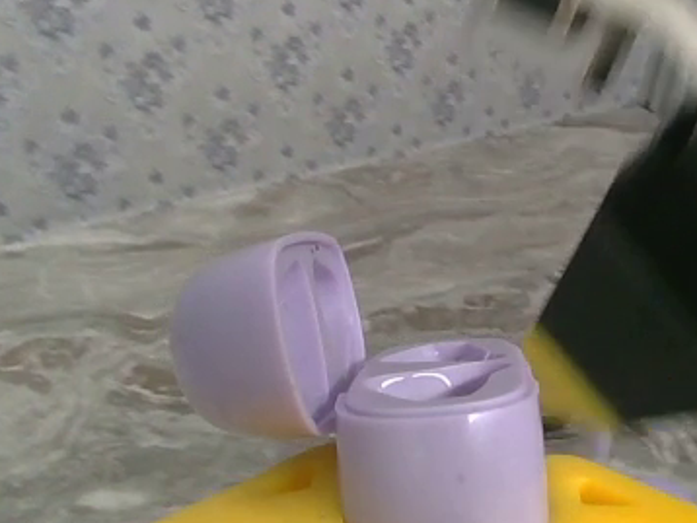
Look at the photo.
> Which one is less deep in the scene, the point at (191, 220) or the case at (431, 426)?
The nearer one is the case at (431, 426).
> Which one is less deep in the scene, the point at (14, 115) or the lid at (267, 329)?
The nearer one is the lid at (267, 329).
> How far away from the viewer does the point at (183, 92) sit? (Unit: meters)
0.612 m.
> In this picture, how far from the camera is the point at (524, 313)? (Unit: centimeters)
That's 54.0 cm.
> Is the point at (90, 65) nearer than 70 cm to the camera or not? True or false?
True.
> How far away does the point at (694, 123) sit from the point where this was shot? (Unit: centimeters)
17.4 cm or so.
